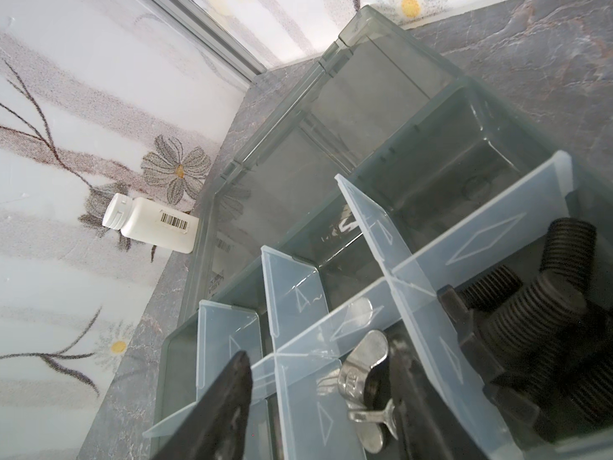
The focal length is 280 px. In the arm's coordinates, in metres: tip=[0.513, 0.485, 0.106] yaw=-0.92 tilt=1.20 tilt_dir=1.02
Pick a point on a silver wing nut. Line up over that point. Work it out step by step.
Silver wing nut: pixel (367, 377)
Going straight down, the gripper lands at: (428, 381)
Gap right in the picture ≈ -0.025 m
Gap up in the picture ≈ 0.002 m
Picture right, in the arm's axes = (cos(yaw), sin(yaw)) = (cos(-0.92), sin(-0.92)) = (0.606, -0.796)
Picture up, in the arm's axes = (-sin(yaw), cos(yaw)) = (0.796, 0.606)
Move = gap right × picture right + gap up × picture up = -0.025 × (0.606, -0.796) + 0.002 × (0.796, 0.606) = (-0.014, 0.021) m
Target = tip + move = (0.513, 0.485) + (-0.014, 0.021) = (0.499, 0.506) m
Distance to move = √((-0.014)² + 0.021²) = 0.025 m
Lined up to begin with (within 0.02 m)? 0.025 ≥ 0.02, so no
